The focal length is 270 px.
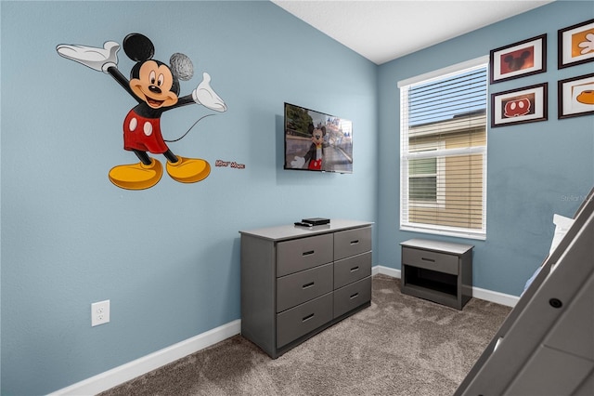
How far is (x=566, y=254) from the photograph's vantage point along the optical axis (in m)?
0.48

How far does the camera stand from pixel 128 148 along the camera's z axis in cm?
159

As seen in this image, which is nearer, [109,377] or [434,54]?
[109,377]

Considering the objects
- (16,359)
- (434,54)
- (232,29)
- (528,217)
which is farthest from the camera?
(434,54)

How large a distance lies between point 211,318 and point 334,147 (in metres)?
1.85

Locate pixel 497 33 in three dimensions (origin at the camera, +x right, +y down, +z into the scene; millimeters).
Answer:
(1886, -1554, 2566)

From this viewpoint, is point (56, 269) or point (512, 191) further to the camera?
point (512, 191)

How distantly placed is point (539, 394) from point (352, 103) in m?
2.97

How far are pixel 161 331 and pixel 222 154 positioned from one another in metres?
1.23

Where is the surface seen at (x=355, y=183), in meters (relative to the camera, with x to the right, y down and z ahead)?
(0.68, -0.17, 3.17)

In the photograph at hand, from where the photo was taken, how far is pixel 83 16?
143cm

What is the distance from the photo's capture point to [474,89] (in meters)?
2.76

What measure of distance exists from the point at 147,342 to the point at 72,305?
48 centimetres

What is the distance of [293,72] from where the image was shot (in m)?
2.46

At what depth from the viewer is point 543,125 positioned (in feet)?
7.70

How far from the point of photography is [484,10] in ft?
7.89

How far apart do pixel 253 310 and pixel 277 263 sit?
0.45 meters

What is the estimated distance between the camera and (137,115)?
162cm

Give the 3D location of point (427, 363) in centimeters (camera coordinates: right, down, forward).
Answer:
(82, 103, 171)

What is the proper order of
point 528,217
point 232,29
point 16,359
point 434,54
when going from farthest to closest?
point 434,54 → point 528,217 → point 232,29 → point 16,359

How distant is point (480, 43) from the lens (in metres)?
2.67

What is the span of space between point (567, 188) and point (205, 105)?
9.64ft
